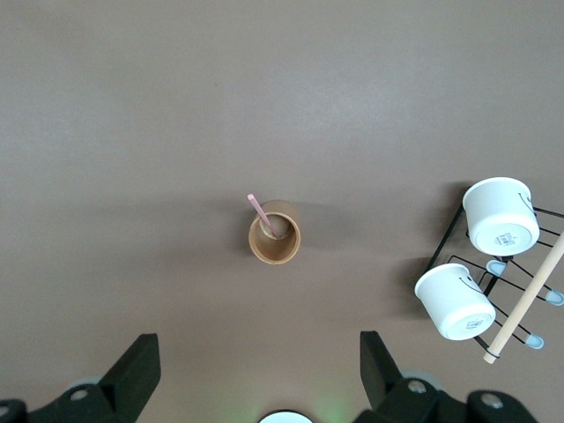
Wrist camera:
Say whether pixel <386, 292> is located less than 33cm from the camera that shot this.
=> No.
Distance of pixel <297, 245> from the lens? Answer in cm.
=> Roughly 52.4cm from the viewpoint.
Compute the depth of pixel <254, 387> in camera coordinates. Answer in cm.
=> That's 71.3cm.
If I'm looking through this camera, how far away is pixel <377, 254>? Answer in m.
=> It's about 0.648m away.
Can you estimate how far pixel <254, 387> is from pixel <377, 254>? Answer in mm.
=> Best guess: 381mm.
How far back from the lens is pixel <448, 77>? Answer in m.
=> It's 0.580m away.
